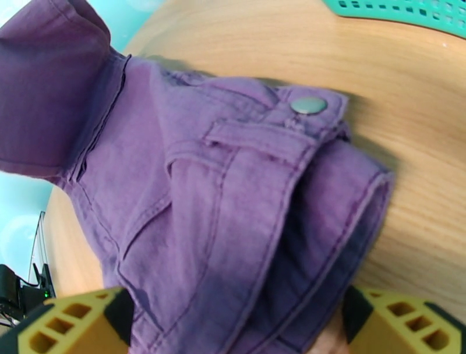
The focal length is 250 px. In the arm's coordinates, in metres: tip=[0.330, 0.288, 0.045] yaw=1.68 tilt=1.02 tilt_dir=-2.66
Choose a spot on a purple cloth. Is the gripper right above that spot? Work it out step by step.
Purple cloth: at (233, 208)
Spot straight below the gripper: (256, 303)
Gap right in the image ≈ -0.003 m
Gap up in the image ≈ 0.042 m
Image right, in the arm's axes = (cos(yaw), sin(yaw)) = (cos(1.68), sin(1.68)) = (-0.109, 0.994)
Image up, in the arm's axes = (-sin(yaw), cos(yaw)) = (-0.994, -0.109)
Move = gap right × image right + gap up × image up = -0.003 × (-0.109, 0.994) + 0.042 × (-0.994, -0.109) = (-0.041, -0.008) m
New position = tip + move = (0.330, 0.288) + (-0.041, -0.008) = (0.289, 0.280) m
Length of the move = √((-0.041)² + (-0.008)²) = 0.042 m
Lined up (within 0.02 m)? 0.042 ≥ 0.02, so no
